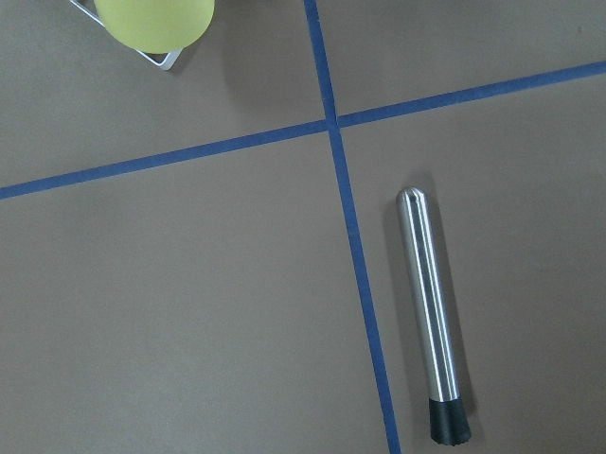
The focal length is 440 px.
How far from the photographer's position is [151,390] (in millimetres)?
390

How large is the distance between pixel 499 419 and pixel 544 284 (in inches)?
4.75

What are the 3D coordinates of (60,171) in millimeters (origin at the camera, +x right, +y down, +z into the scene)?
(-211, -50, 382)

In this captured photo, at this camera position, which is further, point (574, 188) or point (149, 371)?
point (149, 371)

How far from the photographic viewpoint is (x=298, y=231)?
37.2 cm

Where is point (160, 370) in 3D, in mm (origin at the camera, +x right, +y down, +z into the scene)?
(-126, 124, 388)

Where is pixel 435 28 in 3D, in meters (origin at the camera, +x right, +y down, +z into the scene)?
(0.106, -0.161, 0.353)

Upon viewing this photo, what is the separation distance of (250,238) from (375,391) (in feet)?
0.553

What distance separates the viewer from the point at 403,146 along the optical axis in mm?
361

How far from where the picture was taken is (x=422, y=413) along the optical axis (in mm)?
375

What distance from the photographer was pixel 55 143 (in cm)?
38.0

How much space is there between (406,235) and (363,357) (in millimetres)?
111

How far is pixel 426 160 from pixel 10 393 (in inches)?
16.68

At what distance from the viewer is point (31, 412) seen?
0.399 m

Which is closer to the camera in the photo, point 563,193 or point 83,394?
point 563,193

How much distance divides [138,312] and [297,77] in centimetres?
24.4

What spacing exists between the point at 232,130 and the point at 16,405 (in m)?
0.319

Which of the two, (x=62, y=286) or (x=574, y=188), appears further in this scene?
(x=62, y=286)

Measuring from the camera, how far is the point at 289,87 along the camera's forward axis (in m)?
0.364

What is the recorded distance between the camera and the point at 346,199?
36.7cm

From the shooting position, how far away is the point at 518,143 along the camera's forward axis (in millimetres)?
355
